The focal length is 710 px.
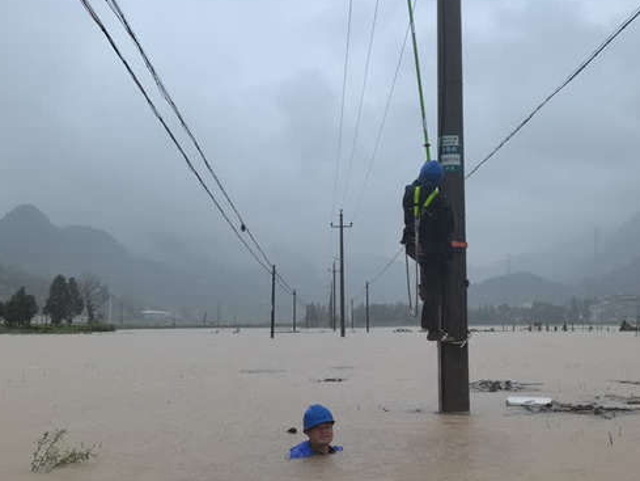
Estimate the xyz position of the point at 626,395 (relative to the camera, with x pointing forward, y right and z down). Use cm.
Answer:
(880, 392, 198)

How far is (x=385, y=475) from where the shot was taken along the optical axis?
4561mm

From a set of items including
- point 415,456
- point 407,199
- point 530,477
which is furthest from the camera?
point 407,199

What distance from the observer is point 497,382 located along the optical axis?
10.8 meters

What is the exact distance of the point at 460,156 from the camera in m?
7.70

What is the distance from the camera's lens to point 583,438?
18.2 feet

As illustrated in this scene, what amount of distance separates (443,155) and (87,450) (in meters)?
4.59

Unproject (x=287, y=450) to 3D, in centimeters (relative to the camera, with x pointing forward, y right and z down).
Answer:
(560, -25, 166)

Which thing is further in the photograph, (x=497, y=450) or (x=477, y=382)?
(x=477, y=382)

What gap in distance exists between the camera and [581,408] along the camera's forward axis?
7.34 meters

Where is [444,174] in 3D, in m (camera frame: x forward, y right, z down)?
(7.55, 1.34, -0.70)

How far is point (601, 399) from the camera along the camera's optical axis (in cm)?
842

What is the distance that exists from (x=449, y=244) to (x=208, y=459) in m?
3.33

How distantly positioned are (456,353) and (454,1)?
3.86 metres

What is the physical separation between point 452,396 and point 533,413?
2.77 feet

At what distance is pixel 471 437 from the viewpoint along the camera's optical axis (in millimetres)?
5812

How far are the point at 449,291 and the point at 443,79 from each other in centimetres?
233

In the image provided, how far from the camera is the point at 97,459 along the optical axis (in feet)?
17.5

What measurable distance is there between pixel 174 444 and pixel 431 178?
11.5 feet

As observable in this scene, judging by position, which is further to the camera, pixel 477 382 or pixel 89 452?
pixel 477 382

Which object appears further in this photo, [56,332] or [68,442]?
[56,332]

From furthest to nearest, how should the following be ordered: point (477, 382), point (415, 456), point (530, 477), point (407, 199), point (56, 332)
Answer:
point (56, 332) → point (477, 382) → point (407, 199) → point (415, 456) → point (530, 477)

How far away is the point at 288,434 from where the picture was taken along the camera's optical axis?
6348 mm
